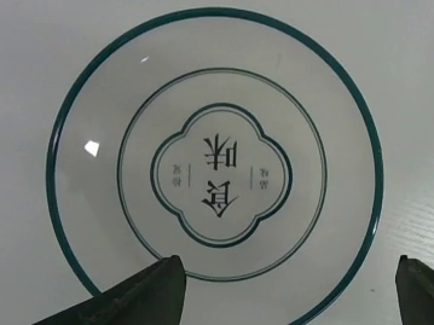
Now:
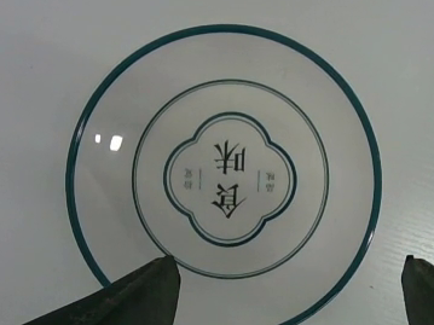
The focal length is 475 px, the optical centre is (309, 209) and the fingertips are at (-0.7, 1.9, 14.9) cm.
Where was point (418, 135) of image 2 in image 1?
[423, 128]
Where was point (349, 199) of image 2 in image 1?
[349, 198]
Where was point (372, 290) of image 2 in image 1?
[374, 294]
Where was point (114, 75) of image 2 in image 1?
[96, 62]
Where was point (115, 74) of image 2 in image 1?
[98, 61]
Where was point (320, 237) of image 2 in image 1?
[318, 238]
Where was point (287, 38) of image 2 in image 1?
[282, 22]
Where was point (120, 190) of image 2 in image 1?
[100, 191]
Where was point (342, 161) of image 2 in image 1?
[341, 156]
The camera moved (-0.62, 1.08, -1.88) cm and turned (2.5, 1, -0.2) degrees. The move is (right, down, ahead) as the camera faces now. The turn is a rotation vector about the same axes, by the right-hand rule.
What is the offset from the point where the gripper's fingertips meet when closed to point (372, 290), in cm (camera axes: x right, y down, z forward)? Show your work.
Same point in image 1: (374, 294)
Lens distortion: small
Without the rotation = (374, 294) rotated by (-2.5, -1, 0.2) degrees = (366, 316)
Shift in y = 316 - 290 = 26 px
Pixels from centre = 316 - 209 = 107 px
Depth = (focal length · move down - pixels from centre · move ahead) / shift = (475 · 1.08 - 107 · (-1.88)) / 26 = (513 - (-201.16)) / 26 = 714.16 / 26 = 27.5 cm
Right of the camera = (x - centre x) · depth / focal length = (372 - 309) · 27.5 / 475 = 3.6 cm
Down from the camera = (y - centre y) · depth / focal length = (290 - 209) · 27.5 / 475 = 4.7 cm
Offset = (right, down, depth) - fingertips = (3.6, 4.7, 27.5) - (-0.7, 1.9, 14.9) = (4.3, 2.8, 12.6) cm
Between the fingers? no
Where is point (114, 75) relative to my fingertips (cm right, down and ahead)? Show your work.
Same point in image 1: (96, 62)
Lens distortion: small
Without the rotation = (96, 62) rotated by (-2.5, -1, 0.2) degrees = (89, 83)
Shift in x = 89 - 114 = -25 px
Pixels from centre = 89 - 309 = -220 px
Depth = (focal length · move right - pixels from centre · move ahead) / shift = (475 · (-0.62) - (-220) · (-1.88)) / (-25) = (-294.5 - 413.6) / (-25) = -708.1 / (-25) = 28.3 cm
Right of the camera = (x - centre x) · depth / focal length = (114 - 309) · 28.3 / 475 = -11.6 cm
Down from the camera = (y - centre y) · depth / focal length = (75 - 209) · 28.3 / 475 = -8.0 cm
Offset = (right, down, depth) - fingertips = (-11.6, -8.0, 28.3) - (-0.7, 1.9, 14.9) = (-10.9, -9.9, 13.4) cm
Between the fingers? no
